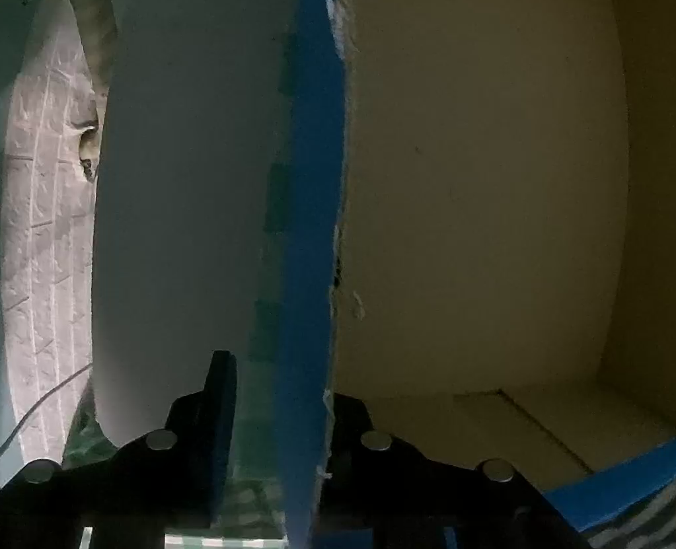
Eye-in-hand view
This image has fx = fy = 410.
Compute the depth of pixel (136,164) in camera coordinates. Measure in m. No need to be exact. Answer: It's about 0.15 m away.
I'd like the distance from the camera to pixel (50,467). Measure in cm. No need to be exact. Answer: Roughly 6 cm.
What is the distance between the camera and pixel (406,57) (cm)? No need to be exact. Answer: I'd say 16 cm.
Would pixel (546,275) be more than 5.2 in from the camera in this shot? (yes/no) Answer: Yes.
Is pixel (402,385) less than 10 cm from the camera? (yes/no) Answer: No.
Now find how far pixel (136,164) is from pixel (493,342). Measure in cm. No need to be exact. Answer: I'd say 19 cm.
